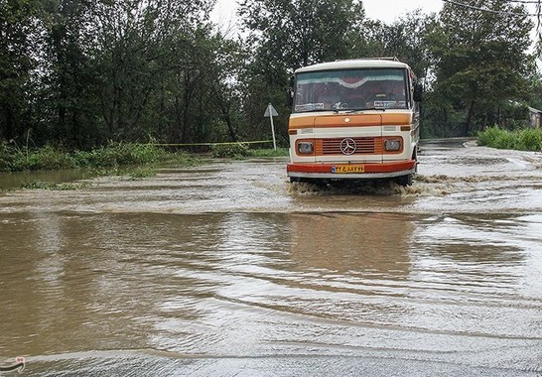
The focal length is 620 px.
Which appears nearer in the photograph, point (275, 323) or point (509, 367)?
point (509, 367)

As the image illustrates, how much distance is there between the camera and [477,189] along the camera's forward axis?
1185 centimetres

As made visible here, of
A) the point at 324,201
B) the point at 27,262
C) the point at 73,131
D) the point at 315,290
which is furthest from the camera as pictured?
the point at 73,131

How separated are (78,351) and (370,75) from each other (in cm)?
932

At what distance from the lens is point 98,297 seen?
462 centimetres

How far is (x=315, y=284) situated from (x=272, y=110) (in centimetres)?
2783

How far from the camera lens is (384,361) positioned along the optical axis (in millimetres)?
3169

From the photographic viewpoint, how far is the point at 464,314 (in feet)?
12.9

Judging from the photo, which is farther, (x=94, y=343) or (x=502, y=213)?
(x=502, y=213)

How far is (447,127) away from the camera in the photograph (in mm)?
70031

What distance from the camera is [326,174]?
11289mm

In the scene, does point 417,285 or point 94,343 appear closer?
point 94,343

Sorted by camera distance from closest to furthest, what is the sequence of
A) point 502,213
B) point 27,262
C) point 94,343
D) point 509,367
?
point 509,367 < point 94,343 < point 27,262 < point 502,213

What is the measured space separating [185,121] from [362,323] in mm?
35189

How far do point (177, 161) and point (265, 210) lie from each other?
18.8 m

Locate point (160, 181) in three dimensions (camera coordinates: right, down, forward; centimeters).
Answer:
(-293, -20, 1647)

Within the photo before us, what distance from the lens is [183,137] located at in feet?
126

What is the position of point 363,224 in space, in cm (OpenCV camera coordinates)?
(120, 47, 800)

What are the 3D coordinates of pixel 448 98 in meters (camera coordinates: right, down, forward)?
(18.25, -9.25, 63.55)

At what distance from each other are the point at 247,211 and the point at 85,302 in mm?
5256

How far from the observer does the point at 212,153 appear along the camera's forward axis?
32649mm

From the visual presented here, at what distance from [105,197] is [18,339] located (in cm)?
865

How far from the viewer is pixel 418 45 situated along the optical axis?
6930cm
